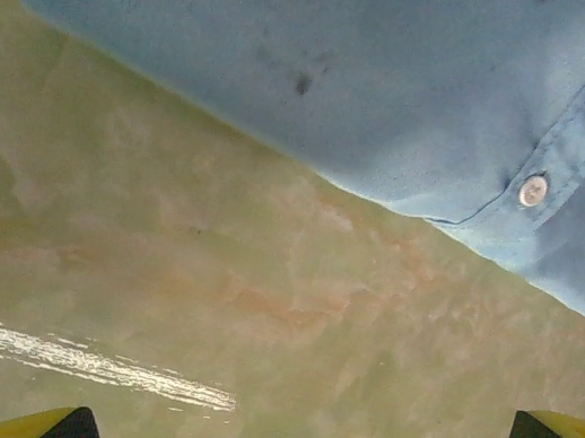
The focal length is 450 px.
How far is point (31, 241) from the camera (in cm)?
12.6
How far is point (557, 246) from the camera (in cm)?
20.6
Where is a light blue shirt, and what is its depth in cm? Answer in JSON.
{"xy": [428, 103], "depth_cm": 13.8}
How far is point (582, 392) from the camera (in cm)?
33.5
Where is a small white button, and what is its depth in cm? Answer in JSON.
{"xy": [534, 190], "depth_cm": 16.1}
